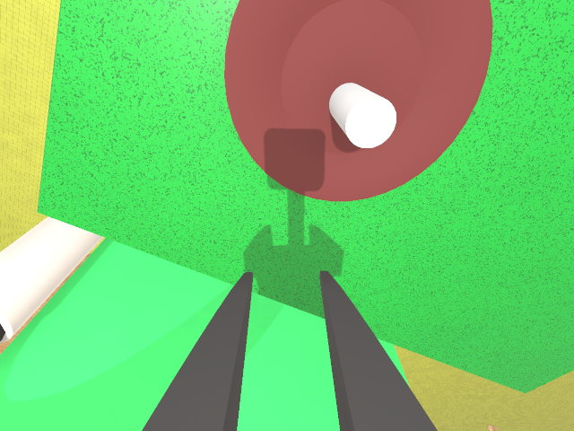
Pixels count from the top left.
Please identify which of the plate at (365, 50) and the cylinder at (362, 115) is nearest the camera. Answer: cylinder
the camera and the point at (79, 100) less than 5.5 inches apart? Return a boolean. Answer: False
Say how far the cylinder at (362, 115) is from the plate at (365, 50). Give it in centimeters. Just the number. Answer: 7.8
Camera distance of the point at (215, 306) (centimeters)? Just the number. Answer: 60.6
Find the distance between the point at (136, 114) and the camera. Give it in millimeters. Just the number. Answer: 228
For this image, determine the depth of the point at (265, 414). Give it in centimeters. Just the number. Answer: 48.9
